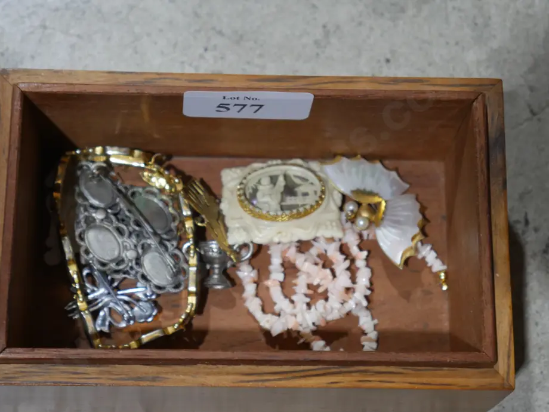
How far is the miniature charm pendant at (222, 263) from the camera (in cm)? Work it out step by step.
Edge pixels: (198, 250), (254, 250)
True span: about 2.0 cm
Span in the image = 254 - 198 = 56 px
Focal length: about 1380 px
Distance from the camera = focal length * true span / span in the image = 1380 * 2.0 / 56 = 49.3 cm
